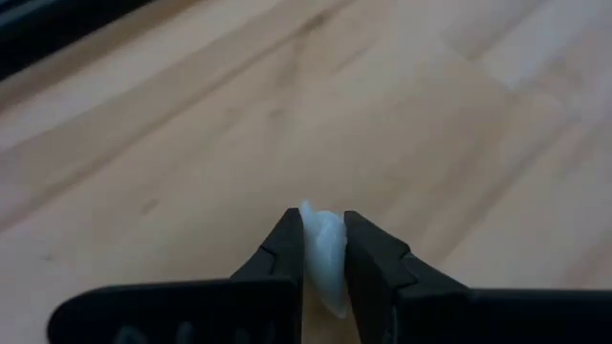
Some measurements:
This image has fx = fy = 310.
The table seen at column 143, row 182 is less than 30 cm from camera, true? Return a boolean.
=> true
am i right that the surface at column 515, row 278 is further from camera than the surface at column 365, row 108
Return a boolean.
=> false
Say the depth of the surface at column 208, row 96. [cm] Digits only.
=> 13.0
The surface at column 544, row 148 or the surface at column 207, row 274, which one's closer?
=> surface at column 207, row 274
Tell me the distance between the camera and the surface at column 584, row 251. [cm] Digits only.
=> 10.9
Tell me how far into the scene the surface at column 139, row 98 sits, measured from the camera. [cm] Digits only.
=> 12.9
